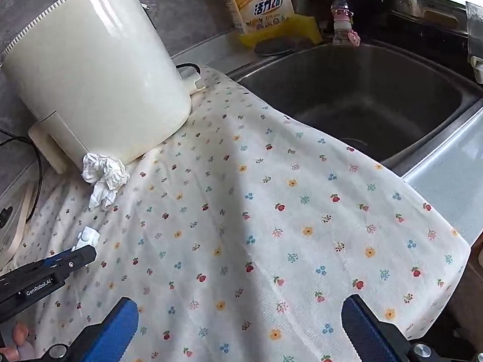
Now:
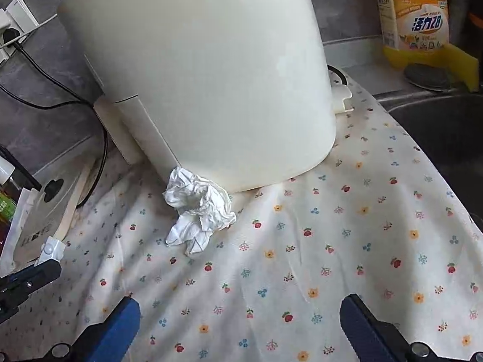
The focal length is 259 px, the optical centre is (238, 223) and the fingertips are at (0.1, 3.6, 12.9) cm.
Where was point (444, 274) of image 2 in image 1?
[264, 151]
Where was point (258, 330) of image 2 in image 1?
[149, 230]
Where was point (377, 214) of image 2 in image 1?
[215, 139]
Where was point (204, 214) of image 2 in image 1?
[108, 177]
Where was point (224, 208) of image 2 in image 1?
[121, 171]
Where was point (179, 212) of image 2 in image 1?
[94, 185]
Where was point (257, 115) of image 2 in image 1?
[126, 105]
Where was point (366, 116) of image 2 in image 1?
[215, 87]
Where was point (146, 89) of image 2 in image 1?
[60, 106]
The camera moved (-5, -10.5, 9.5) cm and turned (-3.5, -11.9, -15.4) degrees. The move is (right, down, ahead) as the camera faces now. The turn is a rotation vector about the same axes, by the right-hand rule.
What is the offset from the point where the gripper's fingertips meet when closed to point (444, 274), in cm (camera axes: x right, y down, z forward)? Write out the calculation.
Same point in image 1: (264, 151)
Lens distortion: too large to triangulate
Depth ~ 13.5 cm
Right of the camera ~ 14.4 cm
Down from the camera ~ 3.5 cm
From the fingertips = (right, down, depth) - fingertips = (14.4, 3.5, 13.5) - (0.1, 3.6, 12.9) = (14.3, -0.1, 0.6) cm
Between the fingers? no
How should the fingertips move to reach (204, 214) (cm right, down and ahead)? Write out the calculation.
Same point in image 1: (108, 177)
Lens distortion: too large to triangulate
Depth ~ 23.0 cm
Right of the camera = (x - centre x) * depth / focal length = (204 - 238) * 23.0 / 259 = -3.0 cm
Down from the camera = (y - centre y) * depth / focal length = (214 - 223) * 23.0 / 259 = -0.8 cm
From the fingertips = (right, down, depth) - fingertips = (-3.0, -0.8, 23.0) - (0.1, 3.6, 12.9) = (-3.1, -4.4, 10.1) cm
Between the fingers? no
